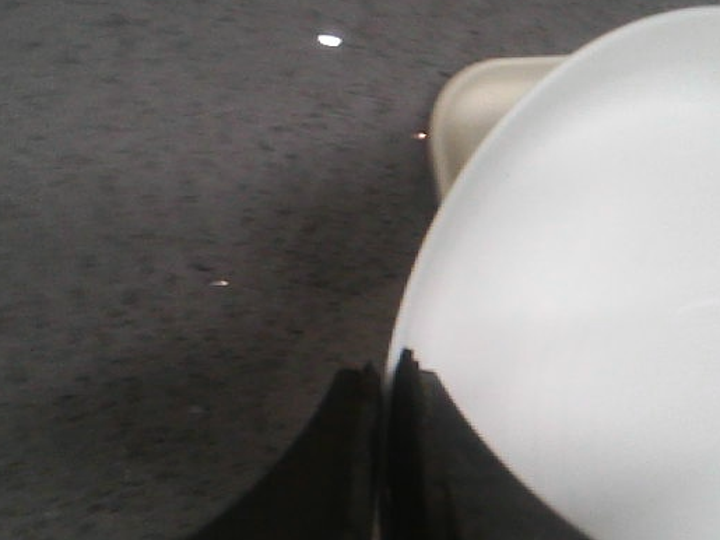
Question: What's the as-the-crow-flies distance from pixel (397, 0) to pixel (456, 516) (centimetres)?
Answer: 24.9

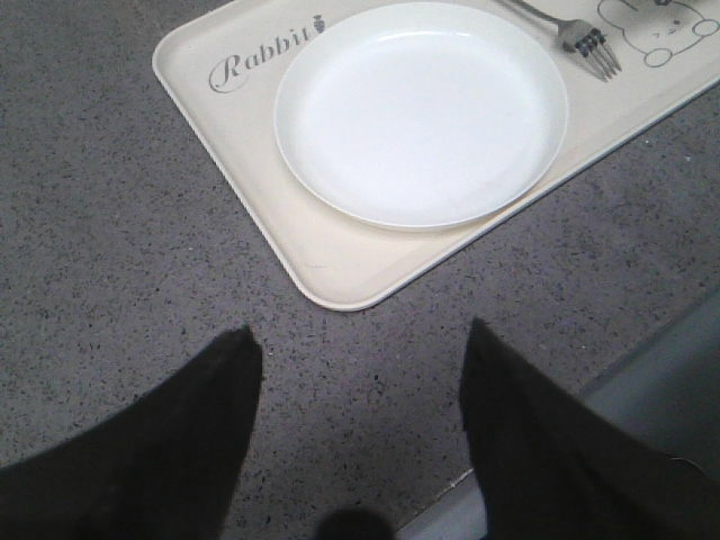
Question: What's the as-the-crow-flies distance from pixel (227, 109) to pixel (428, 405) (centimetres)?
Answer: 24.0

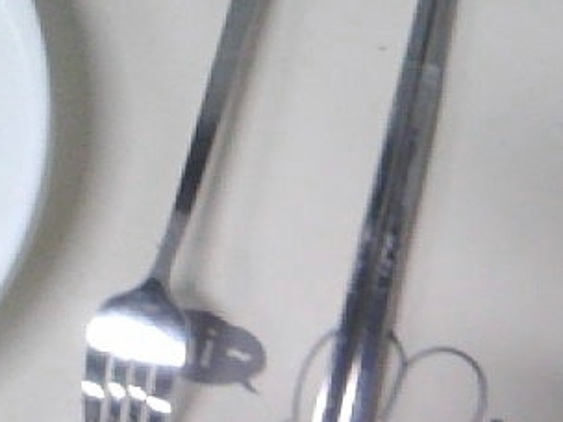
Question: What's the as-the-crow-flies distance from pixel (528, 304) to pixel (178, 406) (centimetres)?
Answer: 9.4

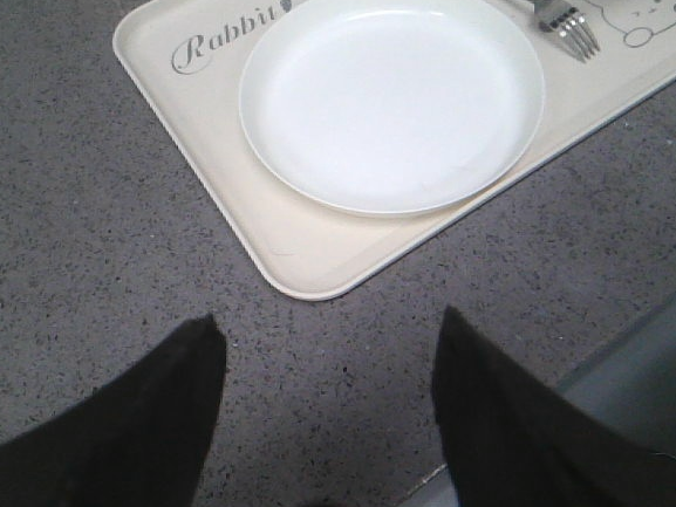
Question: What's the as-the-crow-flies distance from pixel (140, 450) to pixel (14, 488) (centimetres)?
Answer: 2.1

